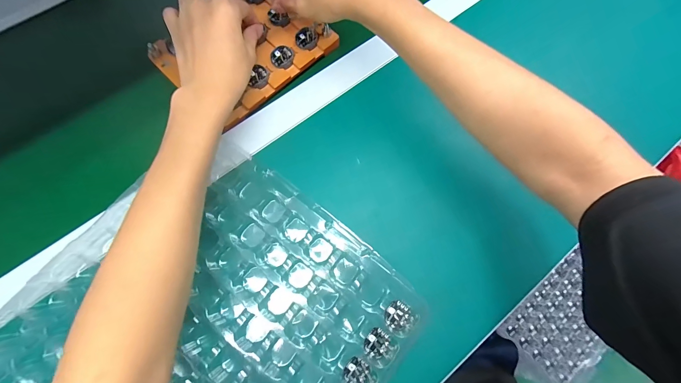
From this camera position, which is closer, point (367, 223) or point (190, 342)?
point (190, 342)

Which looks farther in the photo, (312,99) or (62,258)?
(312,99)

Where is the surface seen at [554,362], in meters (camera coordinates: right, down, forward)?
(0.420, 0.336, 0.585)

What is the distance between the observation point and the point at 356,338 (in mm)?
281

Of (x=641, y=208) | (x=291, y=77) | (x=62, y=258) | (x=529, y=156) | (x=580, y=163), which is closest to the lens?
(x=641, y=208)

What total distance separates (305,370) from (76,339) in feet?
0.580

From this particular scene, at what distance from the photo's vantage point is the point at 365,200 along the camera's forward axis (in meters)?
0.369

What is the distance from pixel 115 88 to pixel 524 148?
1.025 meters

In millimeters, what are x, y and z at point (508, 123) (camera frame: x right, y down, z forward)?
(135, -55, 240)

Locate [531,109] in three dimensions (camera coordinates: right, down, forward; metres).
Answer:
(0.145, -0.062, 0.226)

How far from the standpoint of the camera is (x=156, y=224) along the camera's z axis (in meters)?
0.219

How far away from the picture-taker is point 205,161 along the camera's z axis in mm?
251

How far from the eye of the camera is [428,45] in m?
0.255

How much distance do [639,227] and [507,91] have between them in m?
0.123

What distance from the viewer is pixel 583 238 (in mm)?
212

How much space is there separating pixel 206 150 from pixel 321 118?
162 millimetres

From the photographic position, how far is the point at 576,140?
0.704 ft

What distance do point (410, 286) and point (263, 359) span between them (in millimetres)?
172

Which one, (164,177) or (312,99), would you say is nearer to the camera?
(164,177)

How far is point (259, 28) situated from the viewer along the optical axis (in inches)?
13.89

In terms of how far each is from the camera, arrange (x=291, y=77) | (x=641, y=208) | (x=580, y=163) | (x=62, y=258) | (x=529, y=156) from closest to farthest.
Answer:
(x=641, y=208)
(x=580, y=163)
(x=529, y=156)
(x=62, y=258)
(x=291, y=77)

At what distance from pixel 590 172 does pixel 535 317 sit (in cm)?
53.2

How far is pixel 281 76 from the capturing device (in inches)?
14.26
